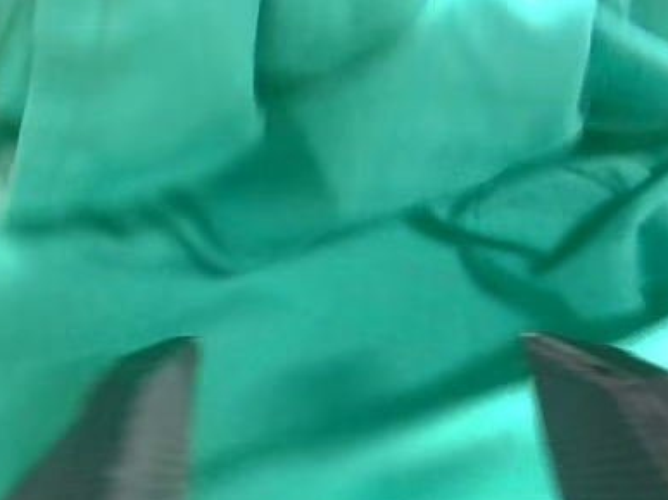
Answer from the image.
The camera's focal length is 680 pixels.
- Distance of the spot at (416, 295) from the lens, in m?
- 0.143 m
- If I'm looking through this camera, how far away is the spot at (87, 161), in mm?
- 111 mm
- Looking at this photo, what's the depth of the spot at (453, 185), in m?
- 0.142 m
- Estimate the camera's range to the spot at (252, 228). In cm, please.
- 13.5 cm
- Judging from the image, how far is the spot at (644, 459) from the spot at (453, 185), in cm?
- 7.8 cm
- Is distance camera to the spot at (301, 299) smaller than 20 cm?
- yep
